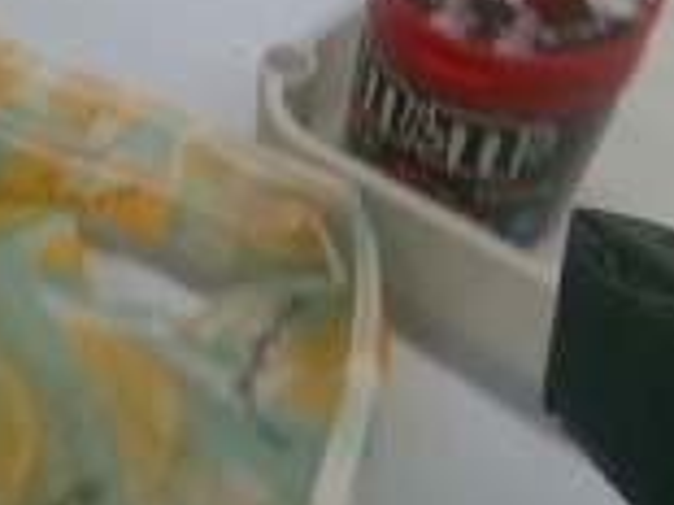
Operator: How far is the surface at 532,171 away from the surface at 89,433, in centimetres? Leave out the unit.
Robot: 11.8
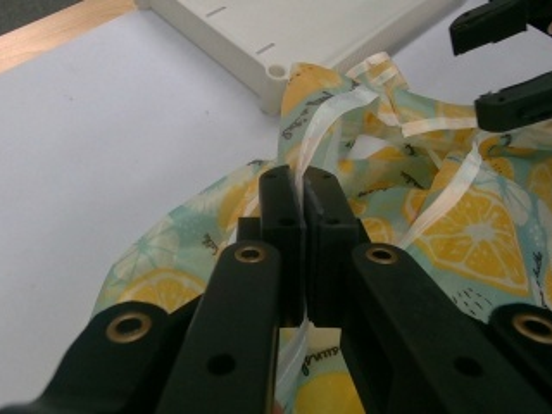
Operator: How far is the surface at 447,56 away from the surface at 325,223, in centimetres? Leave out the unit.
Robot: 35.7
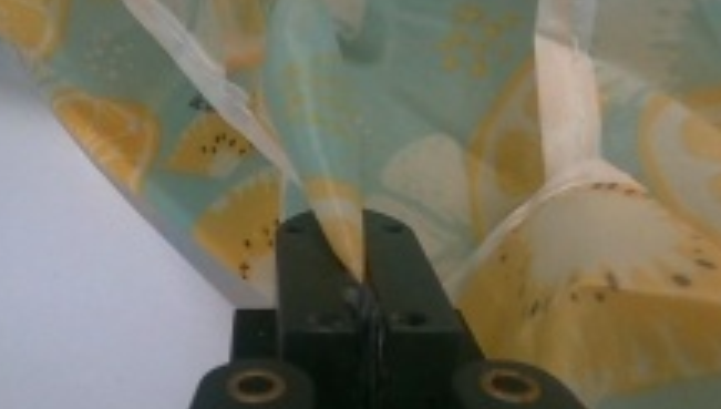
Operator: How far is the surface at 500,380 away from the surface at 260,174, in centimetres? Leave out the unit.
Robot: 10.3
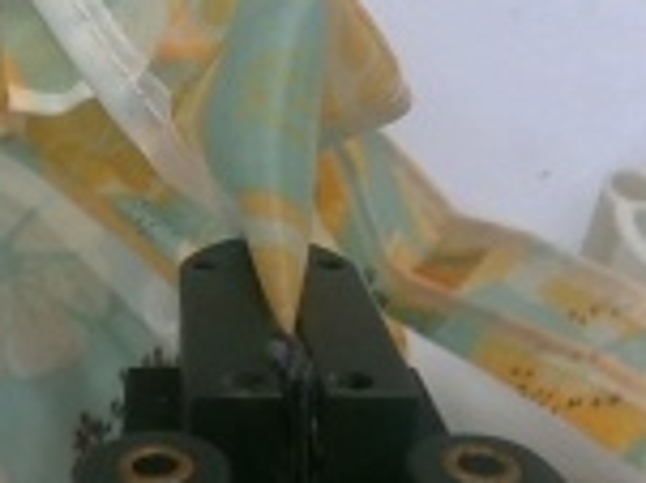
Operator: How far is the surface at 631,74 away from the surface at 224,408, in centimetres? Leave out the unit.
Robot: 32.8
